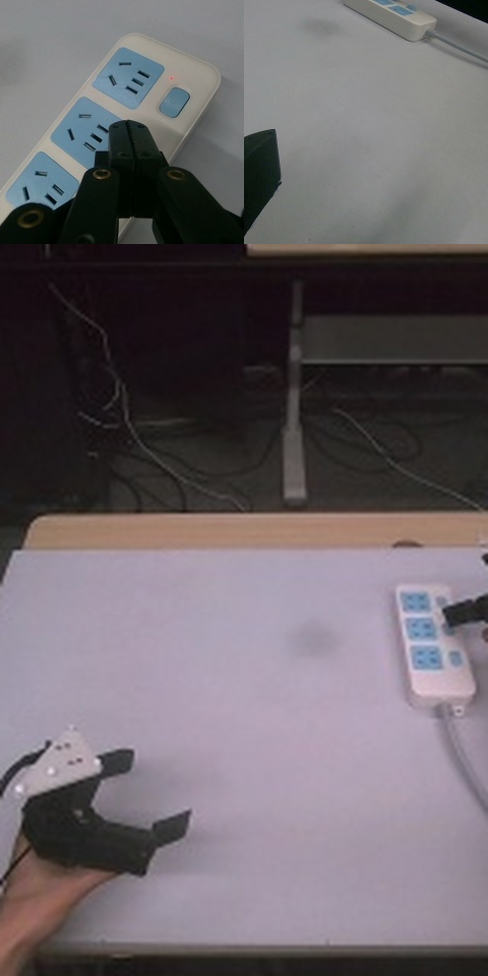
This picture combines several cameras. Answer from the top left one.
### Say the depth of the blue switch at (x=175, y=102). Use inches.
4.9in

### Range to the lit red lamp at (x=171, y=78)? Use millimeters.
130mm

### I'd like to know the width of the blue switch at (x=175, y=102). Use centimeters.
1.1cm

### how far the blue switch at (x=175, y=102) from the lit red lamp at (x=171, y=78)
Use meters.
0.015m

